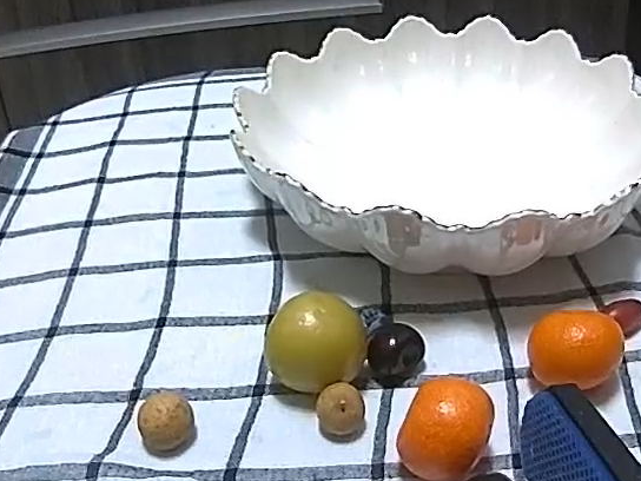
Hey, how wide's the green round fruit? Answer: Something like 1.8 in.
Next: the white scalloped bowl or the green round fruit, which is closer to the camera? Answer: It looks like the green round fruit is nearer.
